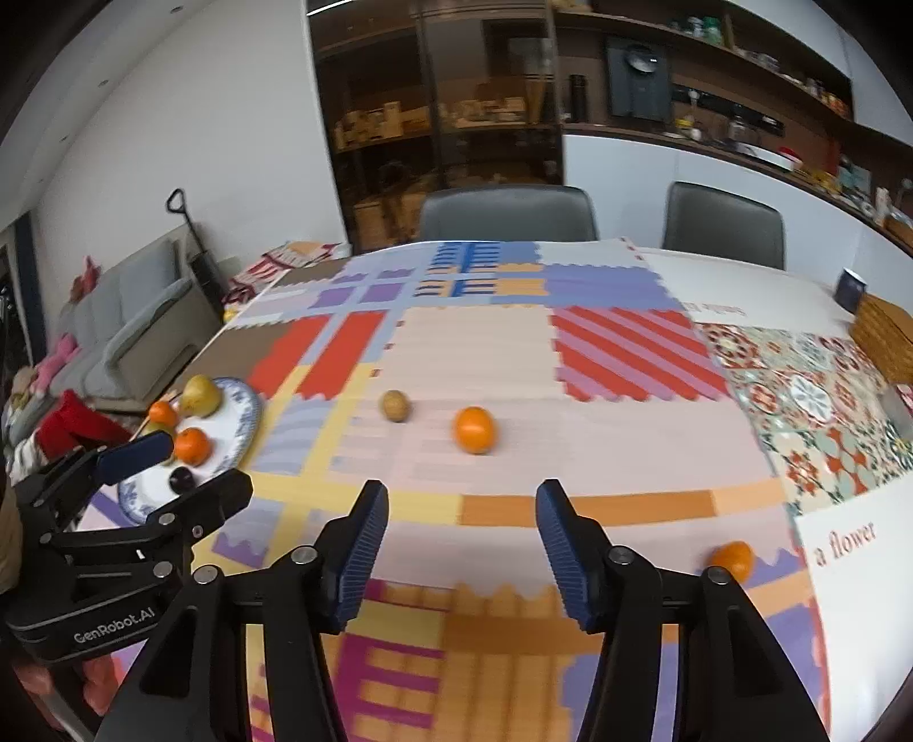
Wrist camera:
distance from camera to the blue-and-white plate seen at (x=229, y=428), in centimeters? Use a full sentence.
Seen from the camera, the blue-and-white plate seen at (x=229, y=428) lies at a depth of 31.3 centimeters.
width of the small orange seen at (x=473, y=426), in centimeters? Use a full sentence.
The small orange seen at (x=473, y=426) is approximately 3.3 centimeters in width.
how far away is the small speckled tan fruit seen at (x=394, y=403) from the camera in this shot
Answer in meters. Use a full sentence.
From where the picture was taken, the small speckled tan fruit seen at (x=394, y=403) is about 0.296 meters away.
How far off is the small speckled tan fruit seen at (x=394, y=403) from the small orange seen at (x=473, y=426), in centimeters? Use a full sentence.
The vector from the small orange seen at (x=473, y=426) to the small speckled tan fruit seen at (x=394, y=403) has a length of 7.7 centimeters.
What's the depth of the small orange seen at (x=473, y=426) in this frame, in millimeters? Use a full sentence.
The small orange seen at (x=473, y=426) sits 260 millimeters from the camera.
